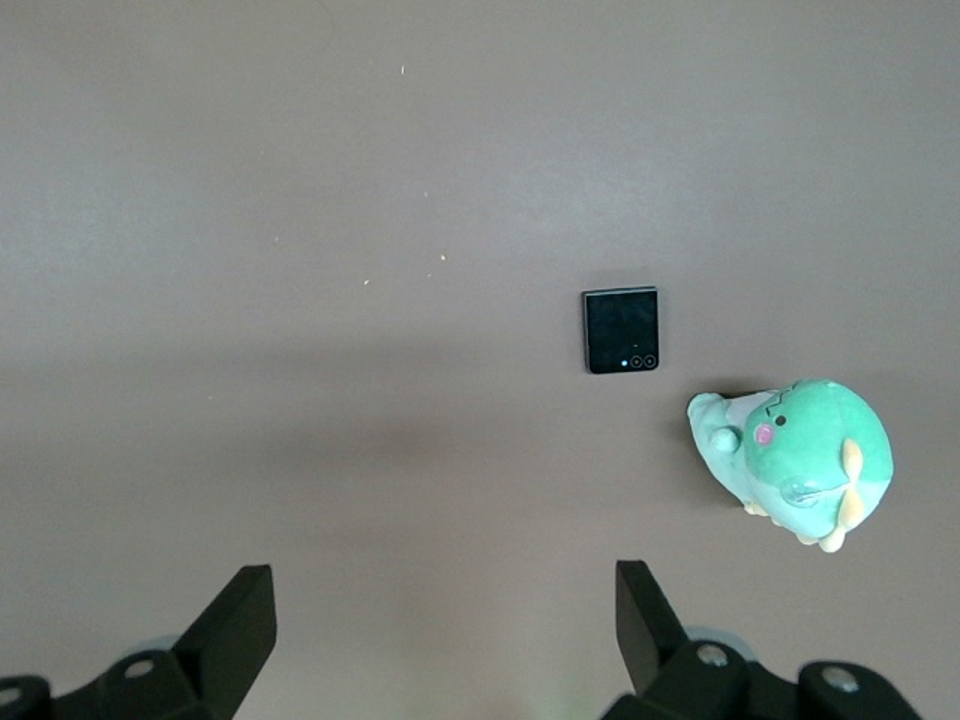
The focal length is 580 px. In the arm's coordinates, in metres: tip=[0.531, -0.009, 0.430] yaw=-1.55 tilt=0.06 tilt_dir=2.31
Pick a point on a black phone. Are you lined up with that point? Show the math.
Black phone: at (621, 329)
Spot straight below the gripper: (487, 355)
Gap right in the picture ≈ 0.135 m
Gap up in the picture ≈ 0.027 m
Picture right, in the arm's axes = (cos(yaw), sin(yaw)) = (cos(-1.55), sin(-1.55)) = (0.021, -1.000)
Picture up, in the arm's axes = (-sin(yaw), cos(yaw)) = (1.000, 0.021)
Move = gap right * picture right + gap up * picture up = 0.135 * (0.021, -1.000) + 0.027 * (1.000, 0.021) = (0.030, -0.134) m
New position = tip + move = (0.531, -0.009) + (0.030, -0.134) = (0.561, -0.143) m
Distance to move = sqrt(0.030^2 + (-0.134)^2) = 0.137 m
Lined up (within 0.02 m)? 0.137 >= 0.02, so no
